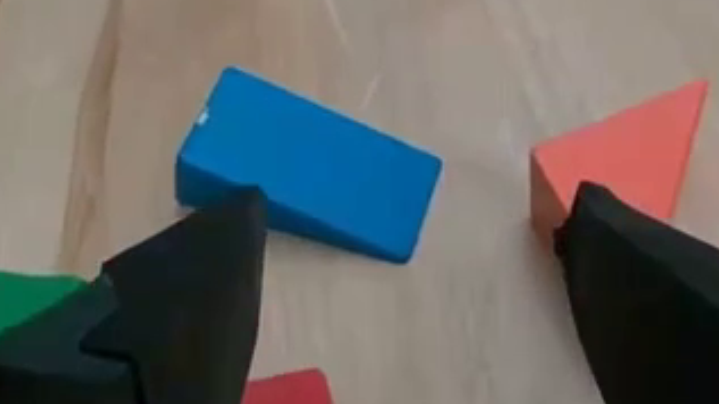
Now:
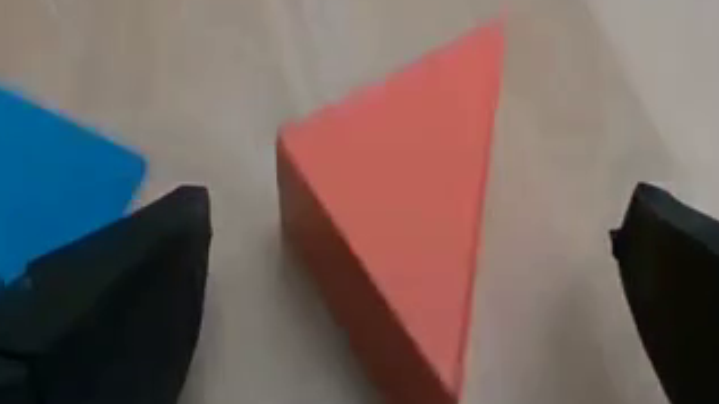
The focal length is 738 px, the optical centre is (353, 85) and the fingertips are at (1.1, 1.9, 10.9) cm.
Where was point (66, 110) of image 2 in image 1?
[379, 128]
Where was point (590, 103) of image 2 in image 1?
out of view
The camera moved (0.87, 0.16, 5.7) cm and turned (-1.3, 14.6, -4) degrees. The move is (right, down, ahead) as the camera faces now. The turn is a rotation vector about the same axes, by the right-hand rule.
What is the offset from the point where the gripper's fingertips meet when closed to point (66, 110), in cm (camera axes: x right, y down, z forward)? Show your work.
In image 1: (379, 128)
Lens distortion: small
Without the rotation = (379, 128) rotated by (1.3, -14.6, 4) degrees = (186, 107)
Shift in x = 186 − 66 = 120 px
Pixels from centre = 186 − 353 = -167 px
Depth = (focal length × move right − pixels from centre × move ahead) / shift = (738 × 0.87 − (-167) × 5.7) / 120 = (642.06 − (-951.9)) / 120 = 1593.96 / 120 = 13.3 cm
Right of the camera = (x − centre x) × depth / focal length = (66 − 353) × 13.3 / 738 = -5.2 cm
Down from the camera = (y − centre y) × depth / focal length = (110 − 85) × 13.3 / 738 = 0.5 cm
Offset = (right, down, depth) − fingertips = (-5.2, 0.5, 13.3) − (1.1, 1.9, 10.9) = (-6.3, -1.4, 2.4) cm
Between the fingers? no
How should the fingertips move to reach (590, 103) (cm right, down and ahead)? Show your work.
In image 1: out of view, so can't triangulate
Depth by eye ≈ 14.3 cm
Right of the camera = (x − centre x) × depth / focal length = (590 − 353) × 14.3 / 738 = 4.6 cm
Down from the camera = (y − centre y) × depth / focal length = (103 − 85) × 14.3 / 738 = 0.3 cm
Offset = (right, down, depth) − fingertips = (4.6, 0.3, 14.3) − (1.1, 1.9, 10.9) = (3.5, -1.6, 3.4) cm
Between the fingers? no
